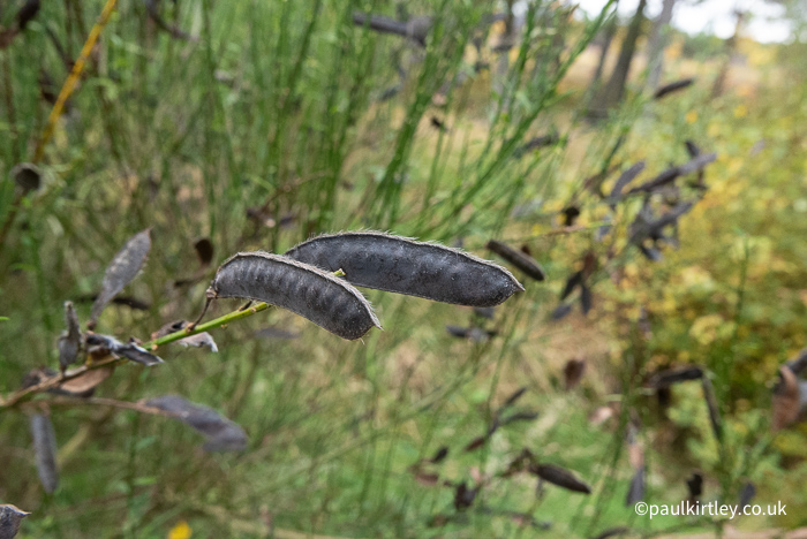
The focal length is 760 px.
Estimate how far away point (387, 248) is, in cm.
14.4
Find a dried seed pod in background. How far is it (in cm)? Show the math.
Location: (409, 268)
Edges: (289, 250), (522, 289)
Apparent size = sqrt((522 - 289)**2 + (289 - 250)**2) = 236 px
Real size ~ 4.4 cm
Distance from the camera = focal length * real size / apparent size = 760 * 4.4 / 236 = 14.2 cm
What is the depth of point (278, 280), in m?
0.14
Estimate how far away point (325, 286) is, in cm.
13.3
